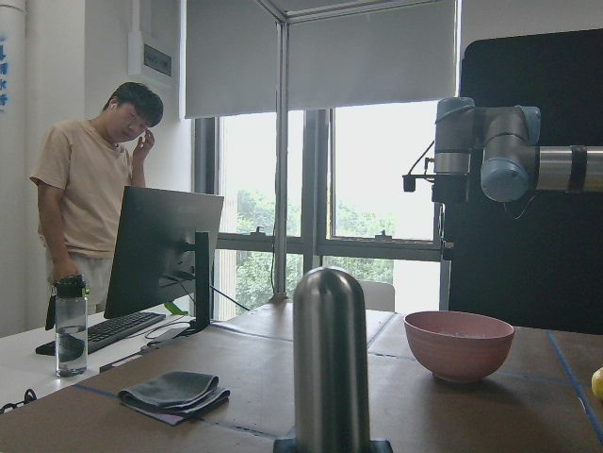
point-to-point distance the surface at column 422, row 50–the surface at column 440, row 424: 224.5 centimeters
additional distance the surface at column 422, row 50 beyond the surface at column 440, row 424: 179.4 centimeters
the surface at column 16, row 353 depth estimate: 118.0 centimeters
